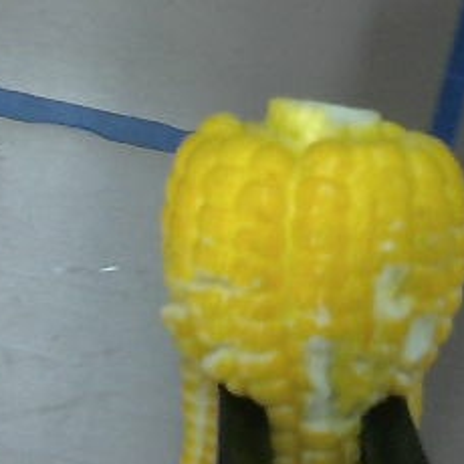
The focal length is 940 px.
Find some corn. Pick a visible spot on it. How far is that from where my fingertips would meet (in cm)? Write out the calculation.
Where the fingertips would meet: pixel (305, 431), depth: about 16.0 cm
Corn: pixel (315, 224), depth: about 12.8 cm
Ahead = object depth - fingertip depth = 12.8 - 16.0 = -3.2 cm
Right of the fingertips: about -0.1 cm
Down from the fingertips: about -4.0 cm
Straight-line distance = sqrt(ahead^2 + right^2 + down^2) = sqrt((-3.2)^2 + (-0.1)^2 + (-4.0)^2) = 5.1 cm
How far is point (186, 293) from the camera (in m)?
0.136
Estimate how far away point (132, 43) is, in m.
0.332
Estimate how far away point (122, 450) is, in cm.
35.1
